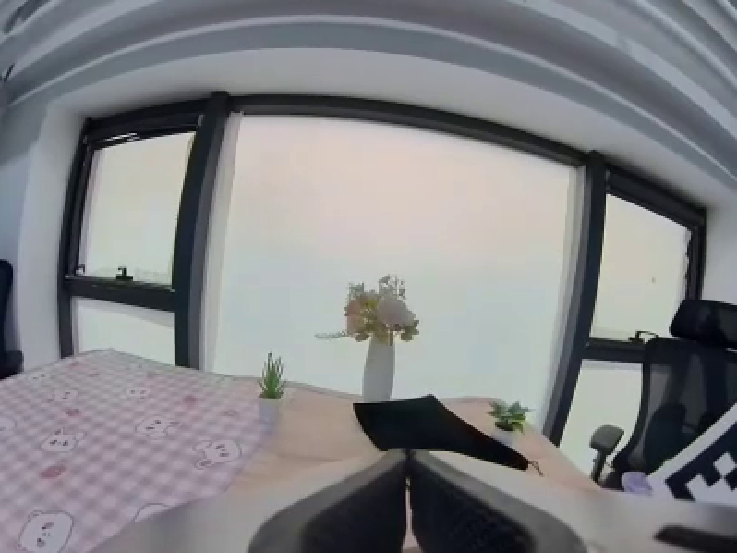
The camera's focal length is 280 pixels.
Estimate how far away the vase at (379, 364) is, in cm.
69.8
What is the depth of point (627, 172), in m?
1.08
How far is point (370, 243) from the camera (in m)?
1.10
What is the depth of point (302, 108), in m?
0.96
